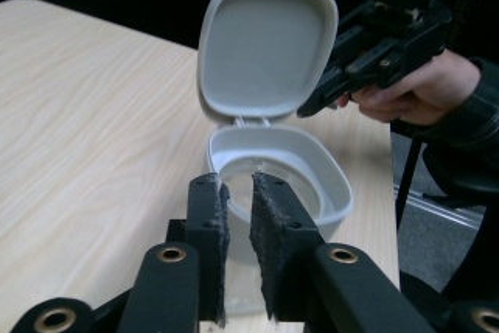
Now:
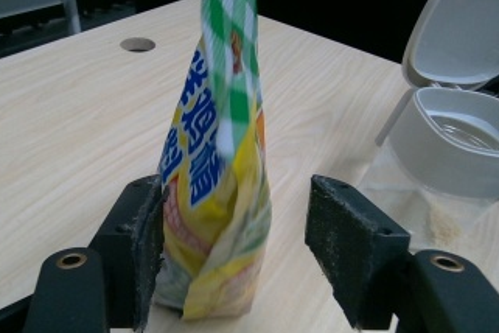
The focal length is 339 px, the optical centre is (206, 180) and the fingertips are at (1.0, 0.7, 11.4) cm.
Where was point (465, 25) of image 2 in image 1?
[254, 50]
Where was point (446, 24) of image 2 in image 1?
[232, 50]
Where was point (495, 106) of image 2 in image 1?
[304, 141]
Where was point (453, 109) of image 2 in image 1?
[263, 146]
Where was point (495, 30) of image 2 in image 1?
[288, 53]
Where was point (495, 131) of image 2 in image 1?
[308, 169]
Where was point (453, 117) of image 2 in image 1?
[264, 155]
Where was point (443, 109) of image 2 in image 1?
[253, 147]
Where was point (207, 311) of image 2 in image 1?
out of view
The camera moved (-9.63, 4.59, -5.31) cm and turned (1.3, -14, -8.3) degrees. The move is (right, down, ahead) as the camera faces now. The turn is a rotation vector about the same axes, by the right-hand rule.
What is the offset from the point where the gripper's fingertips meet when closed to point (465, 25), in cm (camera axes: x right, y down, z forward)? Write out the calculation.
Same point in image 1: (254, 50)
Lens distortion: small
Corrected for the turn = (254, 50) rotated by (-1.3, 14, 8.3) degrees = (362, 64)
Shift in x = 362 - 465 = -103 px
Pixels from centre = 362 - 206 = 156 px
Depth = (focal length * move right - pixels from centre * move ahead) / shift = (339 * (-9.63) - 156 * (-5.31)) / (-103) = (-3264.57 - (-828.36)) / (-103) = -2436.21 / (-103) = 23.7 cm
Right of the camera ~ 18.3 cm
Down from the camera ~ -10.9 cm
Offset = (right, down, depth) - fingertips = (18.3, -10.9, 23.7) - (1.0, 0.7, 11.4) = (17.3, -11.6, 12.3) cm
Between the fingers? no
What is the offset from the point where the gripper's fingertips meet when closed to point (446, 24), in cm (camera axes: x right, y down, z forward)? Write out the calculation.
Same point in image 1: (232, 50)
Lens distortion: small
Corrected for the turn = (232, 50) rotated by (-1.3, 14, 8.3) degrees = (337, 63)
Shift in x = 337 - 446 = -109 px
Pixels from centre = 337 - 206 = 131 px
Depth = (focal length * move right - pixels from centre * move ahead) / shift = (339 * (-9.63) - 131 * (-5.31)) / (-109) = (-3264.57 - (-695.61)) / (-109) = -2568.96 / (-109) = 23.6 cm
Right of the camera ~ 16.9 cm
Down from the camera ~ -11.0 cm
Offset = (right, down, depth) - fingertips = (16.9, -11.0, 23.6) - (1.0, 0.7, 11.4) = (15.9, -11.7, 12.2) cm
Between the fingers? no
